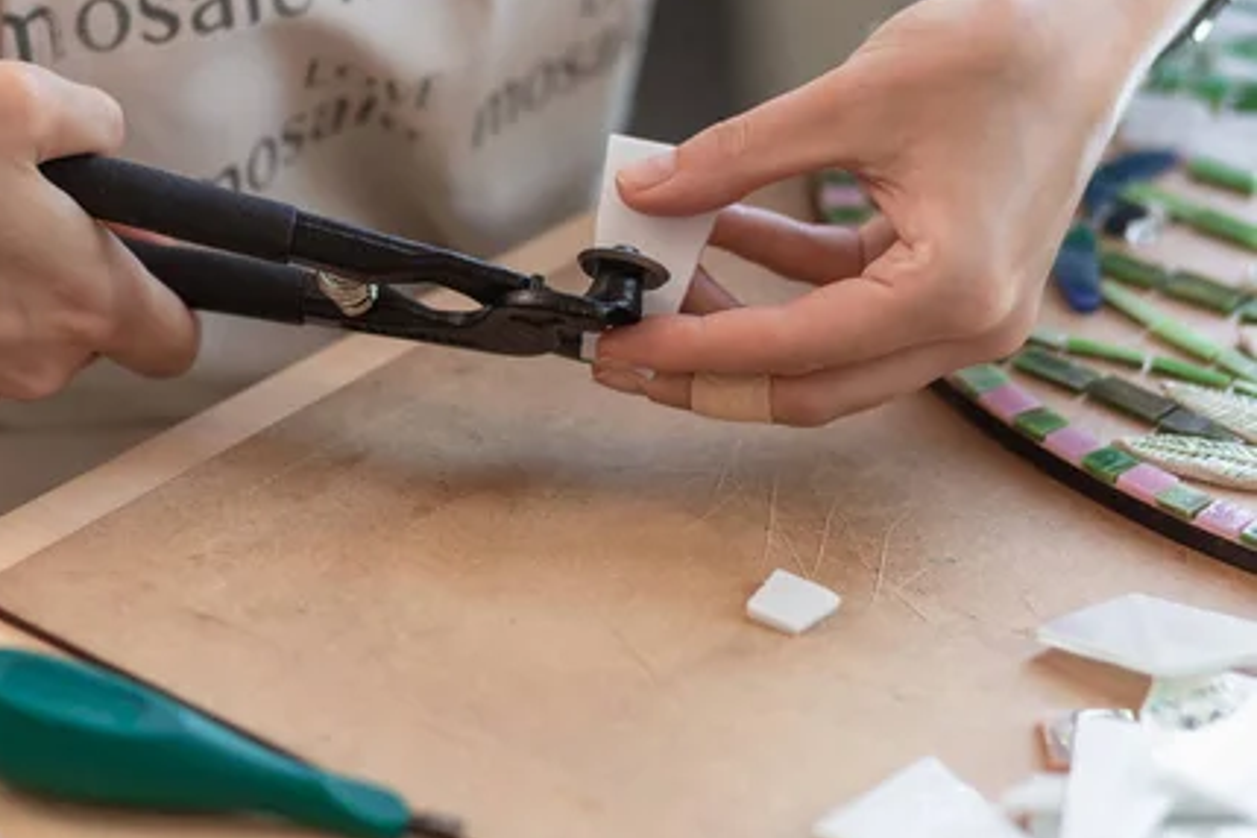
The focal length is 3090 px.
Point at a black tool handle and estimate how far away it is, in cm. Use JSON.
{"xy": [265, 227], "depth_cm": 74.3}
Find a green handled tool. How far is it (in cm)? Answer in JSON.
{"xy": [139, 751], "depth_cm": 64.2}
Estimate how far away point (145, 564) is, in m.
0.726
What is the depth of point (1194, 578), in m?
0.732
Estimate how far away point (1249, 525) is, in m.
0.736
